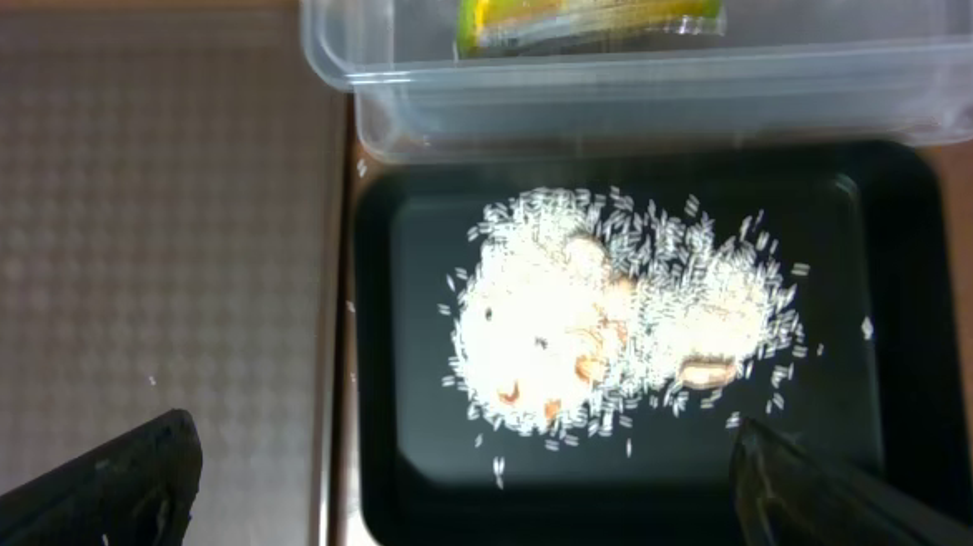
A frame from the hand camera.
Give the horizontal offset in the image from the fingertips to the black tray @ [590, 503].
2.7 inches to the right
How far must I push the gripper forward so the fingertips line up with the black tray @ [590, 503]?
5.2 inches
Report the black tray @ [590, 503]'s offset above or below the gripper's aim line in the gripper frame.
6.3 inches down
